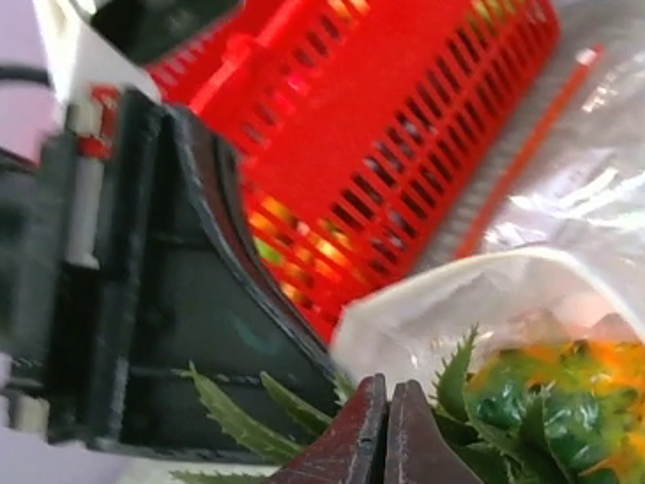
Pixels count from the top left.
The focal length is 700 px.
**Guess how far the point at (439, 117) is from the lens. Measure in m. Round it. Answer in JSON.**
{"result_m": 0.60}

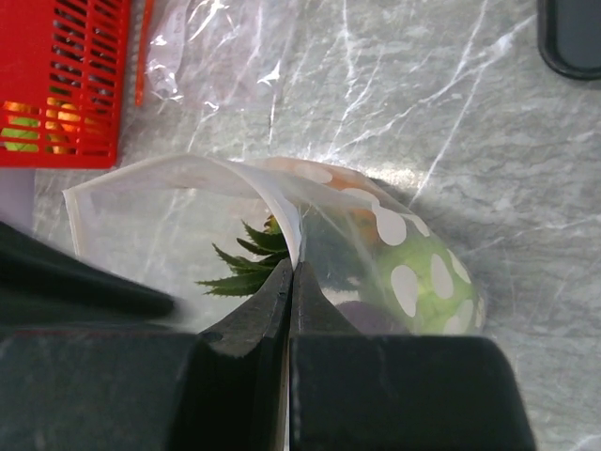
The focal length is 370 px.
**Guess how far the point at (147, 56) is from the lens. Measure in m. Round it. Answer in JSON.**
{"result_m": 0.51}

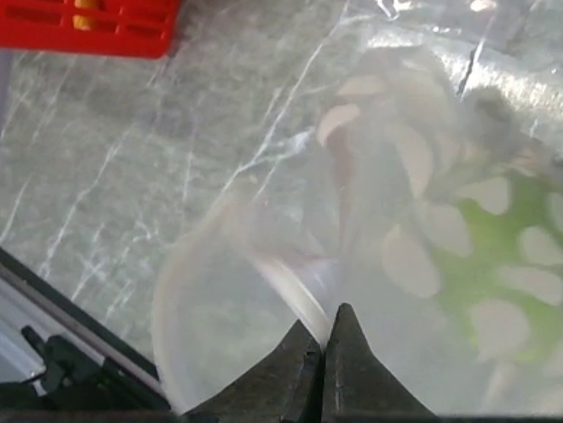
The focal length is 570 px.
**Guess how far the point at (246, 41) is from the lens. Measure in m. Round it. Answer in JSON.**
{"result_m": 0.48}

